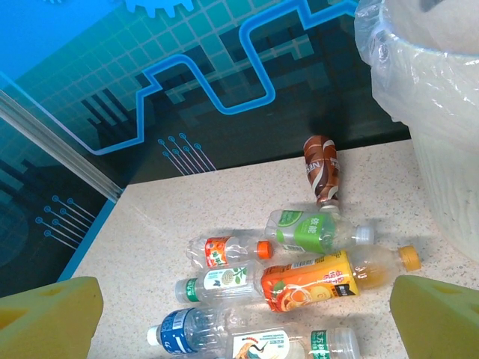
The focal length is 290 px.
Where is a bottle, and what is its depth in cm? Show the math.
Pixel: (323, 233)
Edge pixels: (265, 230), (373, 235)
Size in the image = sqrt((373 - 265)**2 + (235 - 230)**2) = 108 px
Physical size ~ 16.3 cm
Distance from the camera = focal length * physical size / size in the image = 290 * 16.3 / 108 = 43.8 cm
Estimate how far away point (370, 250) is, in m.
0.376
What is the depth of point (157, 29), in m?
0.501
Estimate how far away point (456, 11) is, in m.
0.318
